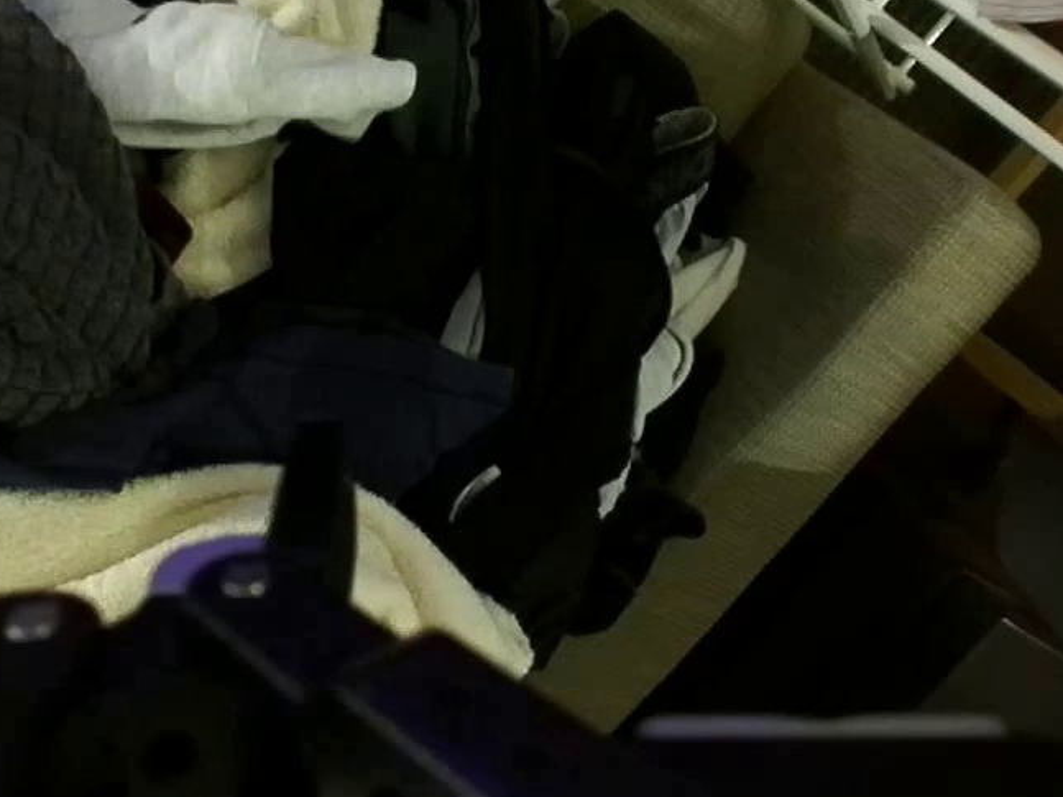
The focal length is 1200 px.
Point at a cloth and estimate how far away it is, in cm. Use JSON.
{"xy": [204, 78], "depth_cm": 57.8}
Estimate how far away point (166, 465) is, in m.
0.546
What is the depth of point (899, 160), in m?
0.889
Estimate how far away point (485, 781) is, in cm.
8.2
